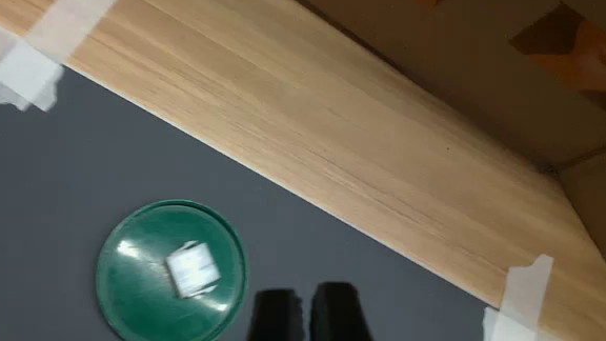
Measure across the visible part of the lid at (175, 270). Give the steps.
Actual span ~ 9.1 cm
Endpoints: (96, 270), (246, 270)
Apparent span = 246 - 96 = 150 px
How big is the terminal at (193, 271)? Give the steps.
Actual span ~ 2.9 cm
Endpoints: (182, 246), (202, 290)
Apparent span = sqrt((202 - 182)**2 + (290 - 246)**2) = 48 px
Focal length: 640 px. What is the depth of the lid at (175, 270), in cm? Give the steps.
Depth = focal length * actual span / apparent span = 640 * 9.1 / 150 = 38.8 cm
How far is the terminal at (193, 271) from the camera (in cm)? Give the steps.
Depth = focal length * actual span / apparent span = 640 * 2.9 / 48 = 38.7 cm
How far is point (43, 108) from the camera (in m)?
0.413
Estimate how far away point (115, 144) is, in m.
0.417
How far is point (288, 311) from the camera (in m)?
0.100
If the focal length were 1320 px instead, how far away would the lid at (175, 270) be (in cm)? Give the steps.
Depth = focal length * actual span / apparent span = 1320 * 9.1 / 150 = 80.1 cm
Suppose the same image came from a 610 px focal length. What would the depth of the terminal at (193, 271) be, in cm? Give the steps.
Depth = focal length * actual span / apparent span = 610 * 2.9 / 48 = 36.9 cm
